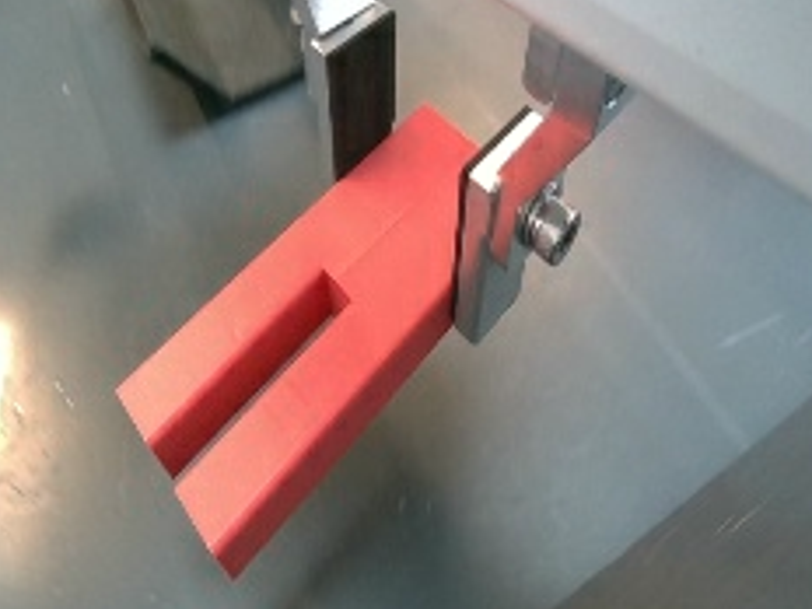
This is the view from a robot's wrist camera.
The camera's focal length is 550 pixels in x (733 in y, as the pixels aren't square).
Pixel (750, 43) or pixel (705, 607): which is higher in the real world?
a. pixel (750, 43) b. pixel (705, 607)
a
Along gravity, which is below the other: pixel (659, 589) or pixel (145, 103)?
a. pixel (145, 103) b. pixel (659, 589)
a
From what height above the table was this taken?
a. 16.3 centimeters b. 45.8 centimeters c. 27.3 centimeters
a
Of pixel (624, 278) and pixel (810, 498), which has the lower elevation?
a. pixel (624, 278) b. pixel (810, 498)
a
